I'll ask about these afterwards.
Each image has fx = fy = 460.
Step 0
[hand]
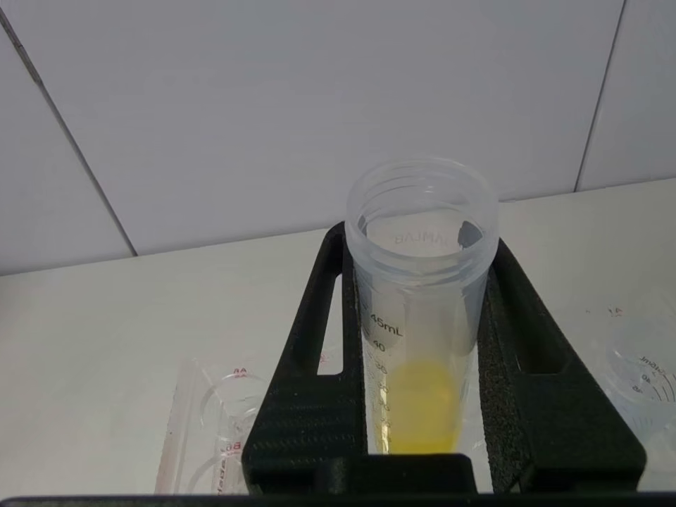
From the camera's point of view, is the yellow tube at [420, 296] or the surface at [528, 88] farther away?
The surface at [528, 88].
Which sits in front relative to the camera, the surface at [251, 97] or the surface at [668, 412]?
The surface at [668, 412].
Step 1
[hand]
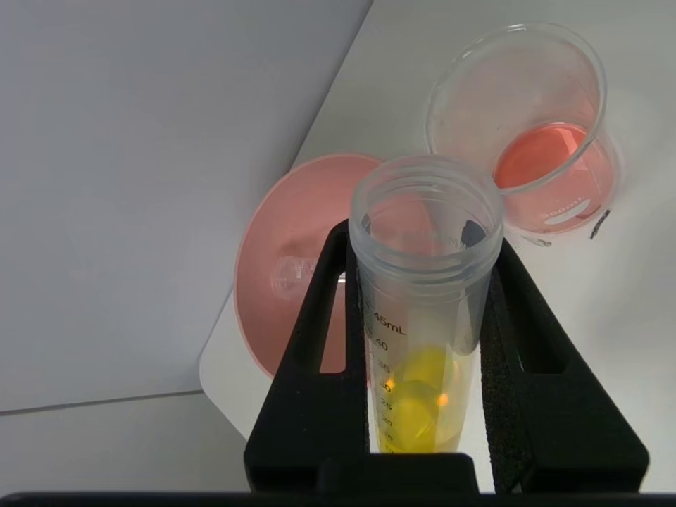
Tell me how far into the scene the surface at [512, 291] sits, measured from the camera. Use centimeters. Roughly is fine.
Approximately 10 cm.
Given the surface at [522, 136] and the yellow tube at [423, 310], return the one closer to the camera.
The yellow tube at [423, 310].
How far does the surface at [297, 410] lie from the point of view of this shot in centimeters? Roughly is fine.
Approximately 7 cm.
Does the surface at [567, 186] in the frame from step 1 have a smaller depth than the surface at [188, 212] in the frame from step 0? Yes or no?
Yes.
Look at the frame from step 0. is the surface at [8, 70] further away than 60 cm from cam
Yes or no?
No.
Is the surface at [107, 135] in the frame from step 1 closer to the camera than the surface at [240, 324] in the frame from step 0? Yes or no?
Yes.
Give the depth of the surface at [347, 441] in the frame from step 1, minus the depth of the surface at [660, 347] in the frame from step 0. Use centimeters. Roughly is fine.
-21 cm.
